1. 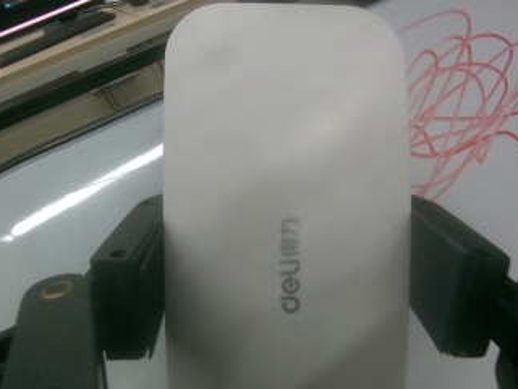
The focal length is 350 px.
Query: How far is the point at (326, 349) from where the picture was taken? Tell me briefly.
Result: Maybe 3.4 inches.
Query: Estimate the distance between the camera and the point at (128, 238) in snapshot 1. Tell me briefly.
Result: About 3.0 inches from the camera.
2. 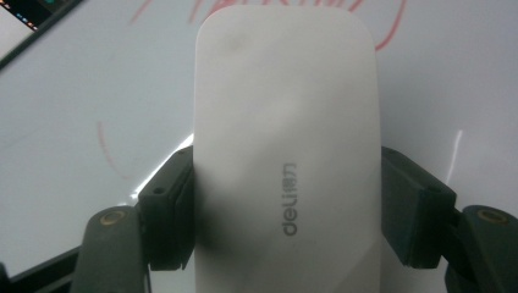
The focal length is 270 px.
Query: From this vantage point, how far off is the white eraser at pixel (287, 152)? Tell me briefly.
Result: Maybe 3.5 inches.
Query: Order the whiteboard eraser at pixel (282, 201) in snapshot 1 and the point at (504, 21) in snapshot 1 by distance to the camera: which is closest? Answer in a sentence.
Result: The whiteboard eraser at pixel (282, 201) in snapshot 1 is closer to the camera.
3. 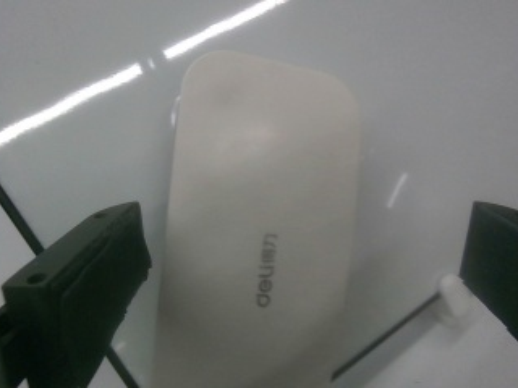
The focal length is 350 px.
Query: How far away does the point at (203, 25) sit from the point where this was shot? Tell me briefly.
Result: Around 5.1 inches.
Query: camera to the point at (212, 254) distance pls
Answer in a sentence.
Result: It's roughly 4.5 inches from the lens.
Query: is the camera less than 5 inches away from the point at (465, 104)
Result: no
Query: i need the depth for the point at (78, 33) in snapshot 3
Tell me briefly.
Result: Around 4.6 inches.
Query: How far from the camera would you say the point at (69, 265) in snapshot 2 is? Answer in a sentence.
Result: It's about 2.5 inches away.
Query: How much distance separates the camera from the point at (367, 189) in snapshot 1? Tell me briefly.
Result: Looks like 3.5 inches.
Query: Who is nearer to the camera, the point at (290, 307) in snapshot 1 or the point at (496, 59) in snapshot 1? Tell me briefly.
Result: Going with the point at (290, 307) in snapshot 1.
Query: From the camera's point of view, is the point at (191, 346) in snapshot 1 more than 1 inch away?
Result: yes
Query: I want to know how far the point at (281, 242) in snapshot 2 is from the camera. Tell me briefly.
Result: Somewhere near 3.4 inches.
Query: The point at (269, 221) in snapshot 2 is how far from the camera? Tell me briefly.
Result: About 3.4 inches.
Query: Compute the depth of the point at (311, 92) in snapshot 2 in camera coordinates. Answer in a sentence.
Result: I'd estimate 3.5 inches.
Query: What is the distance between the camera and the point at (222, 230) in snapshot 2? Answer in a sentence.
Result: It's about 3.4 inches away.
